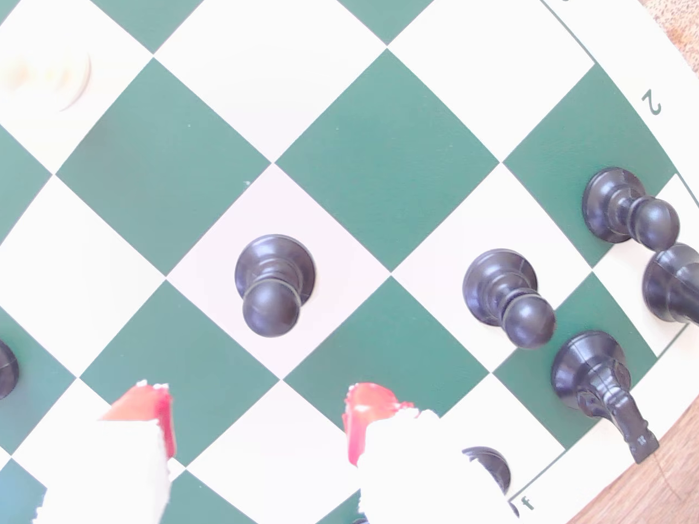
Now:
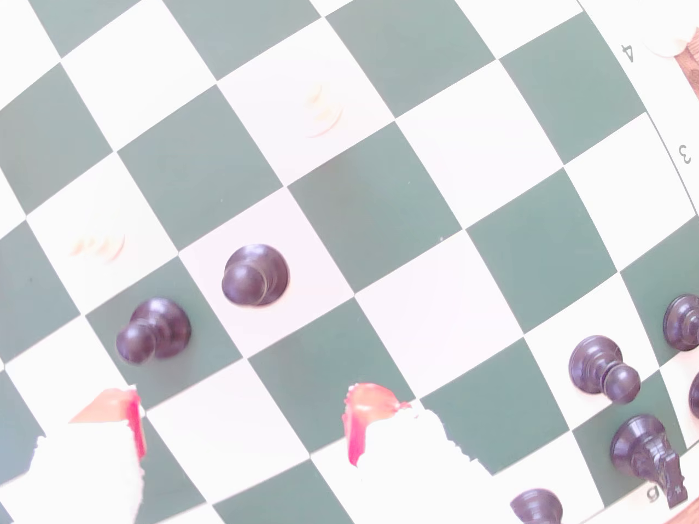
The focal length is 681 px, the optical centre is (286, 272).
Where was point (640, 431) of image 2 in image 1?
[585, 354]
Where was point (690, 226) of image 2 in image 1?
[591, 79]
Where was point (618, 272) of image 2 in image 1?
[501, 162]
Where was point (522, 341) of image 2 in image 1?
[390, 280]
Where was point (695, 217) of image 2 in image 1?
[596, 67]
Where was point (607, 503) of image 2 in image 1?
[566, 444]
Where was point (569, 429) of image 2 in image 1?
[489, 372]
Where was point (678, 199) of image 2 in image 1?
[564, 50]
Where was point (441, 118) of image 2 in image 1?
[208, 39]
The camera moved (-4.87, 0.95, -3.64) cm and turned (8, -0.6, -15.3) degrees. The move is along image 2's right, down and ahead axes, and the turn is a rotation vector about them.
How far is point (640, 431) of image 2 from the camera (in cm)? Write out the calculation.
In image 1: (585, 354)
Lens distortion: too large to triangulate
Estimated depth ~ 18.3 cm
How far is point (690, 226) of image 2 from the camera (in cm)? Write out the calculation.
In image 1: (591, 79)
Lens distortion: too large to triangulate
Estimated depth ~ 18.1 cm
